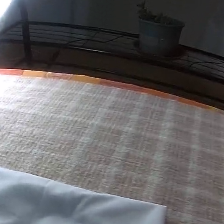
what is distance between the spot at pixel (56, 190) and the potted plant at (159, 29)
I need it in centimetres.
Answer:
Approx. 66.2 centimetres
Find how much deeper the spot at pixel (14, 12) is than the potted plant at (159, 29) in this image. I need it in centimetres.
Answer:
Approx. 26.2 centimetres
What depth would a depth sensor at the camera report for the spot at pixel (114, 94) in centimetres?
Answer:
Approx. 44.5 centimetres
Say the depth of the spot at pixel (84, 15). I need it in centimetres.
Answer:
Approx. 138.5 centimetres
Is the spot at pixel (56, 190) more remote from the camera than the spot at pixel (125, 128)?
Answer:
No
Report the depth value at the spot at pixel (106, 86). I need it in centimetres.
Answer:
Approx. 46.5 centimetres
